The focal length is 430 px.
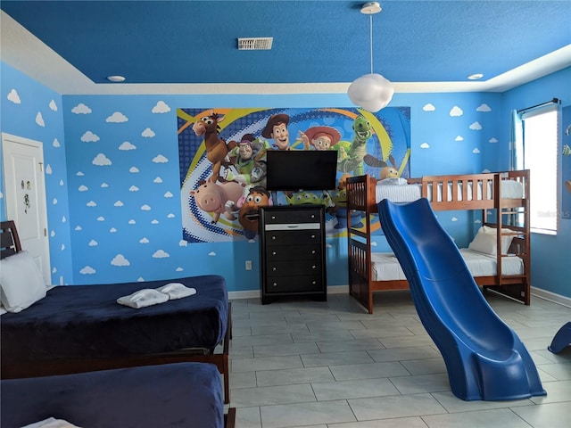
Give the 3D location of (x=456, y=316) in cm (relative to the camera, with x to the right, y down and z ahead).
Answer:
(140, 85, 349)

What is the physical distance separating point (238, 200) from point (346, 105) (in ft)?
6.57

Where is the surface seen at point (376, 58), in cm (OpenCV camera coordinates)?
(96, -164, 447)

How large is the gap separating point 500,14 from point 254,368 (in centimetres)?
353

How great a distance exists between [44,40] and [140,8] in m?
1.14

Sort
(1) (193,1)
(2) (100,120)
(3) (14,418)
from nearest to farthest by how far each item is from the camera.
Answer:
(3) (14,418) < (1) (193,1) < (2) (100,120)

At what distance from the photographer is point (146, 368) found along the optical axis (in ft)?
7.09

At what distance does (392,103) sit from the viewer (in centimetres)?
598

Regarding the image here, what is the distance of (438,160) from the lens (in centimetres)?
611

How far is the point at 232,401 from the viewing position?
3008mm

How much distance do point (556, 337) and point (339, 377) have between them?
1971 millimetres

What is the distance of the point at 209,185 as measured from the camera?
19.1ft

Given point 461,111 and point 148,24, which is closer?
point 148,24

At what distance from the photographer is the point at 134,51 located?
4.04 metres

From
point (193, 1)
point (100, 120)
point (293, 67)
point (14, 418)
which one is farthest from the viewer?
point (100, 120)

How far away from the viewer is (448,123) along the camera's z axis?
6090mm

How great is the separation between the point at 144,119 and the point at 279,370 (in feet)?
12.5

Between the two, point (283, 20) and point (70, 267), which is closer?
point (283, 20)

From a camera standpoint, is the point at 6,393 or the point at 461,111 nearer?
the point at 6,393

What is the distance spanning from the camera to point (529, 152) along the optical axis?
18.8ft

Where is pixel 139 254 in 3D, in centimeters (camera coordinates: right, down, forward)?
(-197, 55, 575)

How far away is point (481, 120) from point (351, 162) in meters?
2.00

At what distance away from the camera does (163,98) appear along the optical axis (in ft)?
18.7
